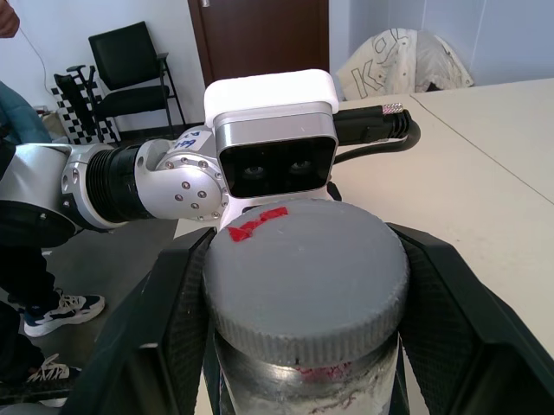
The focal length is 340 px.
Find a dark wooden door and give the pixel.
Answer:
(264, 38)

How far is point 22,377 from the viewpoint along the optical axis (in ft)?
3.353

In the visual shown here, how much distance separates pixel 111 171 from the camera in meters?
0.231

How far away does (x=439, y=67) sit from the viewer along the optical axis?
1161 millimetres

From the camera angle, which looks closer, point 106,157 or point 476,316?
point 476,316

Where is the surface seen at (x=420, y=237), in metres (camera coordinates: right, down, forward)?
(0.036, 0.008, 0.084)

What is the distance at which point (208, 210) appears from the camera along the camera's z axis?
0.234 m

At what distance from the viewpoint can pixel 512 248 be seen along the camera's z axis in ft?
1.019

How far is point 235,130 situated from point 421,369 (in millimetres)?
85

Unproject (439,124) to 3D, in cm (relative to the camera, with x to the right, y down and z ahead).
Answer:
(27.0, -13.4, 55.3)

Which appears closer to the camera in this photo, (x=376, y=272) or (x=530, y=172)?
(x=376, y=272)

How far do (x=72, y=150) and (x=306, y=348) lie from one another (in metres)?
0.250

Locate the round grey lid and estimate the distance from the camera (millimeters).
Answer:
[305,269], 76 millimeters

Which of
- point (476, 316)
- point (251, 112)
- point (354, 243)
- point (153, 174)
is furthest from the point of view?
point (153, 174)

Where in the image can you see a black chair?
[130,53]

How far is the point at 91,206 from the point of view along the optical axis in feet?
0.776

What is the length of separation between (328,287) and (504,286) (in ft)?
0.903

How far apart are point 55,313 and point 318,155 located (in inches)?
57.35

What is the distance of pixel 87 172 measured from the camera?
23.4cm

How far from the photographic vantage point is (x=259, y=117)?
0.114m
